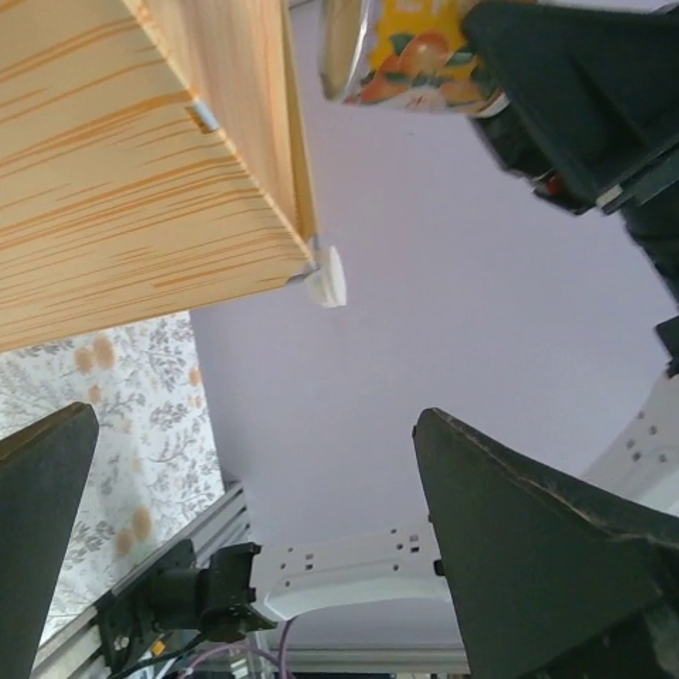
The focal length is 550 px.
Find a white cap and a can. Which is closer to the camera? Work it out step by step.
White cap: at (326, 283), depth: about 31.1 cm
Can: at (392, 53), depth: about 20.4 cm
Depths: 20.4 < 31.1
Closer: can
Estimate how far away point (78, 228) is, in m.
0.250
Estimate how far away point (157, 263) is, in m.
0.288
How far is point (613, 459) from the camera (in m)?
0.370
